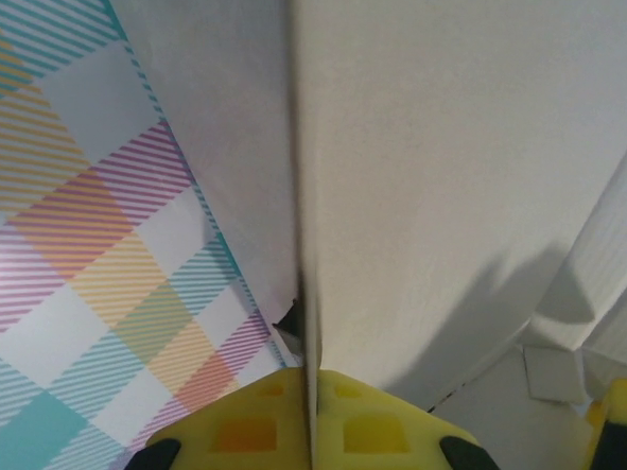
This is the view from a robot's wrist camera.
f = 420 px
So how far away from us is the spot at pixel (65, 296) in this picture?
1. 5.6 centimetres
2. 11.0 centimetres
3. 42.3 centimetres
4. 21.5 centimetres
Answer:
3. 42.3 centimetres
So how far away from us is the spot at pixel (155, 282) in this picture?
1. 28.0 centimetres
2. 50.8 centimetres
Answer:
2. 50.8 centimetres
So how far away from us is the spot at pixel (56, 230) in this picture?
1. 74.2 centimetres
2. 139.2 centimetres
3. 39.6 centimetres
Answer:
3. 39.6 centimetres
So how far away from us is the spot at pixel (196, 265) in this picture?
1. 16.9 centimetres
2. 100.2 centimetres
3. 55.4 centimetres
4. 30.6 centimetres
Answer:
3. 55.4 centimetres
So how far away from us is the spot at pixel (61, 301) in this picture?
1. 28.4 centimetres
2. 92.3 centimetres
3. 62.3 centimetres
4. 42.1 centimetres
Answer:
4. 42.1 centimetres
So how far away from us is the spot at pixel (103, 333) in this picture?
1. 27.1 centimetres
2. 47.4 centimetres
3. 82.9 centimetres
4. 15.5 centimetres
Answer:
2. 47.4 centimetres
